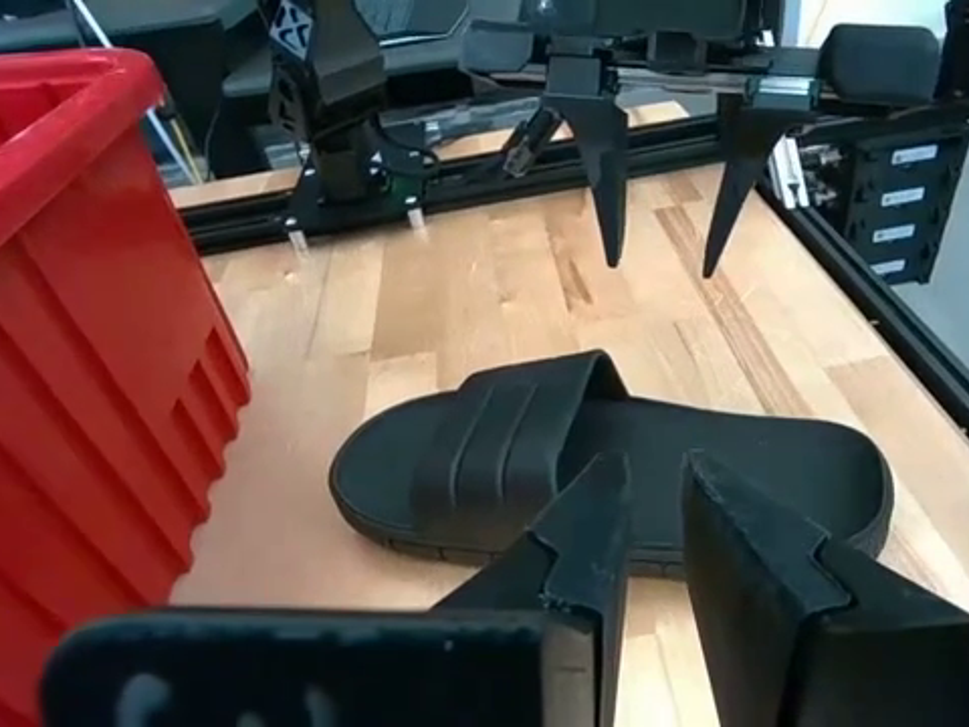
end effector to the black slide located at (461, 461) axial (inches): 6.5
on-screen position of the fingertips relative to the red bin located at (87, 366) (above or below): below
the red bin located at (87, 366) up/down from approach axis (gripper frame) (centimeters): 3.7 down
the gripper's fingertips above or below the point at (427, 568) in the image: above
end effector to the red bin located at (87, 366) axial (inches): 6.3
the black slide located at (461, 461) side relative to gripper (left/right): left
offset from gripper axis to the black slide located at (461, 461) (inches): 2.5 to the left, 3.3 down
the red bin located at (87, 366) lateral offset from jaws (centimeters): 22.0 to the left
